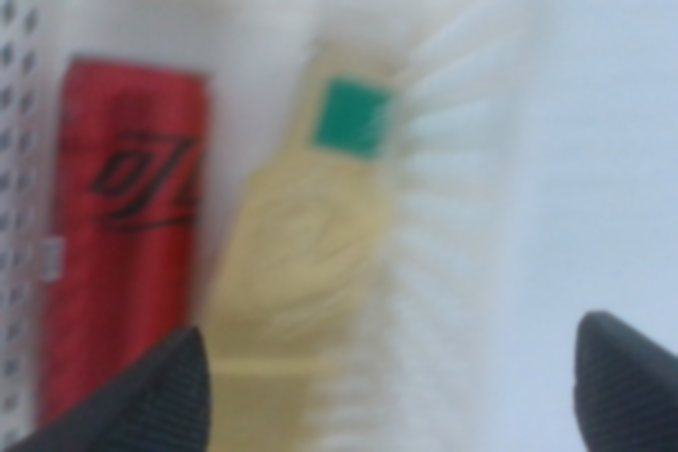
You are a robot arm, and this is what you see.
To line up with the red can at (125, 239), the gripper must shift left.
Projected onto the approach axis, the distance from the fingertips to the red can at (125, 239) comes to 10 cm.
